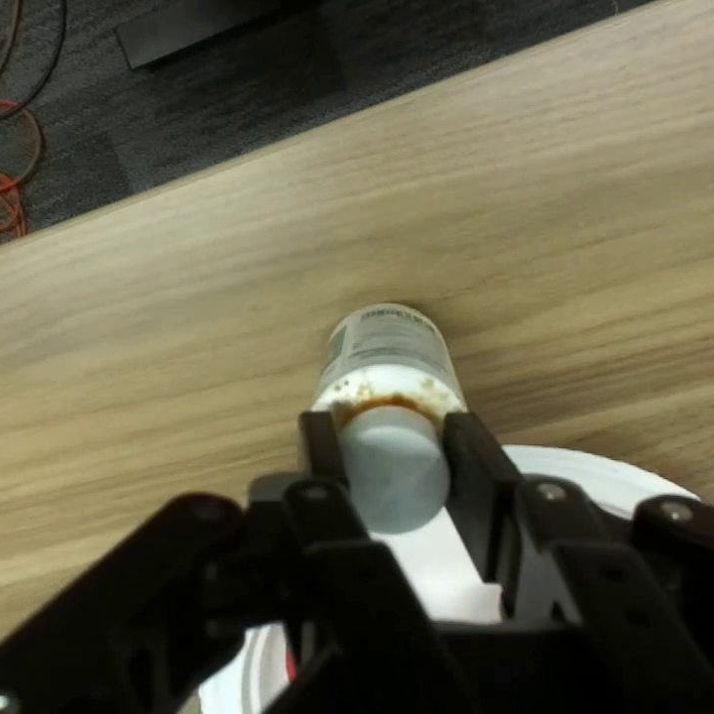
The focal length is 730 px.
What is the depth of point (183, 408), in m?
0.28
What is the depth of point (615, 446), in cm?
26.0
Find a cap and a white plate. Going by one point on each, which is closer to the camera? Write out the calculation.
Cap: pixel (391, 449), depth ≈ 15.9 cm
White plate: pixel (457, 598), depth ≈ 28.2 cm
Depths: 15.9 < 28.2
Closer: cap
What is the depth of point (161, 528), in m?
0.12
